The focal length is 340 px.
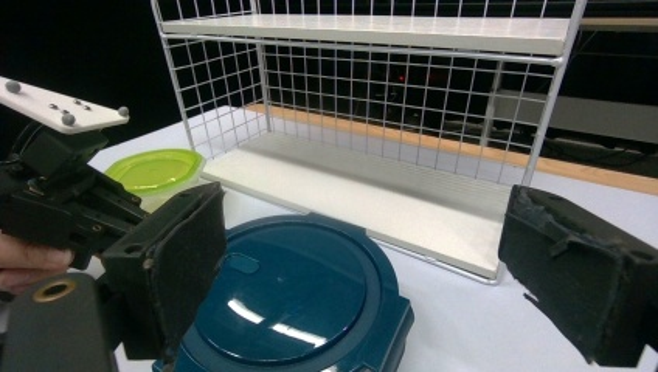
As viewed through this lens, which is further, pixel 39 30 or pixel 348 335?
pixel 39 30

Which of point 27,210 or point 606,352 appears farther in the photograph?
point 27,210

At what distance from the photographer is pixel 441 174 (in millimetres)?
432

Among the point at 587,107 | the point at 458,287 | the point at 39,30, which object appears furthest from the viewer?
the point at 587,107

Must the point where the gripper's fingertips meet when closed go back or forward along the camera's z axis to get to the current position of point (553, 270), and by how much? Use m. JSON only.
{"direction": "back", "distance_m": 0.038}

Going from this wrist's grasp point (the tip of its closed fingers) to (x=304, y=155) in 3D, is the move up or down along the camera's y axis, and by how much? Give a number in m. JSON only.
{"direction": "up", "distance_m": 0.050}

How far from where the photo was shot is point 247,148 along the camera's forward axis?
52.3cm

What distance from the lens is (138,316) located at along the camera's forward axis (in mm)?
62

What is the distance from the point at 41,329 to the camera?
4.9cm

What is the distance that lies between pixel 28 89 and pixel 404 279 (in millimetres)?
313

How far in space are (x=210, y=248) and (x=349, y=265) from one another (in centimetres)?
15.1

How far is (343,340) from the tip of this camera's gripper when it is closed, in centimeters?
9.8

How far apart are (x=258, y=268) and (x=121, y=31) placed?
3.206ft

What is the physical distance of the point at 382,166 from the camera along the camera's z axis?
458mm

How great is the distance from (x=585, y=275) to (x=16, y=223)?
0.897 ft

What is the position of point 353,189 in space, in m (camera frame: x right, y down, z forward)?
(0.030, 0.005, 0.409)

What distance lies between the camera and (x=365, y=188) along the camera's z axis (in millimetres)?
410

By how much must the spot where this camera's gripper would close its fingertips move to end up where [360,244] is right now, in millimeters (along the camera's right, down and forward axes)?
(14, 35, 129)

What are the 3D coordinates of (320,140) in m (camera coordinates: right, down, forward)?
(-0.013, -0.076, 0.562)

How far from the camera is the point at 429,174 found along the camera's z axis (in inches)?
17.07

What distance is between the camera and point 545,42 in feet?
0.65

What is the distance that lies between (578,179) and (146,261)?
1.776ft

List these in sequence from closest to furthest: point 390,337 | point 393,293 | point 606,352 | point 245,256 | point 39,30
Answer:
1. point 606,352
2. point 390,337
3. point 393,293
4. point 245,256
5. point 39,30

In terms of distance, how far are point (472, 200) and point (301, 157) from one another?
0.23 meters

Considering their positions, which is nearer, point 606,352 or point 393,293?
point 606,352

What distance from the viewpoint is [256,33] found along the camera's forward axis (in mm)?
309

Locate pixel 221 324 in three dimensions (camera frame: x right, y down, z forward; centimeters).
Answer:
(-5.9, 7.7, 18.5)
